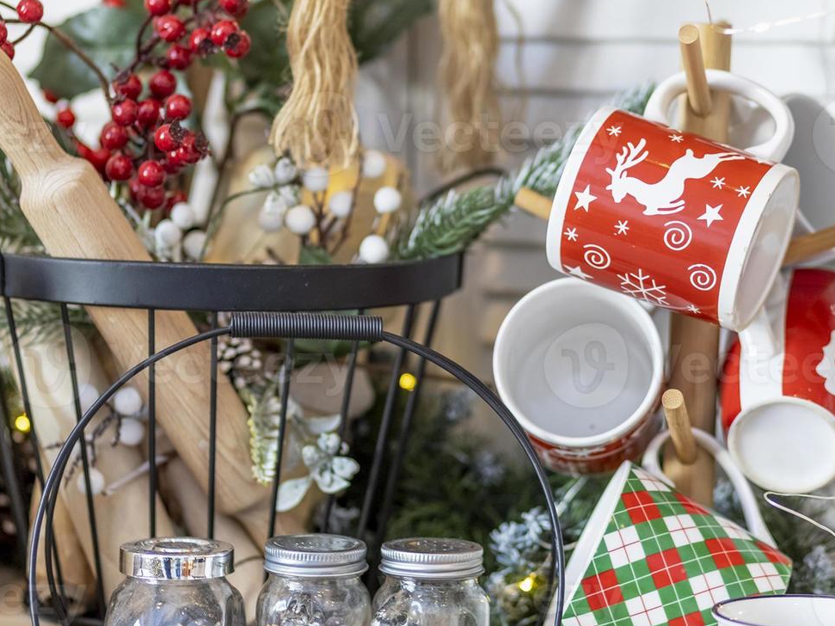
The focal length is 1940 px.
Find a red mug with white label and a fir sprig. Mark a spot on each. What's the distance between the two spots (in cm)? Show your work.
Red mug with white label: at (676, 211), depth ~ 86.6 cm
Fir sprig: at (494, 198), depth ~ 98.6 cm
Difference across the image ~ 6.9 cm
Depth difference = 98.6 - 86.6 = 12.0 cm
Total distance = sqrt(difference across the image**2 + depth difference**2) = sqrt(6.9**2 + 12.0**2) = 13.8 cm
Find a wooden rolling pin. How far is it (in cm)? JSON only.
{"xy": [111, 237], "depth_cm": 91.3}
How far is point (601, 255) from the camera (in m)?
0.888
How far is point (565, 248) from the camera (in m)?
0.895
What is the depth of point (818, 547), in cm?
101.6
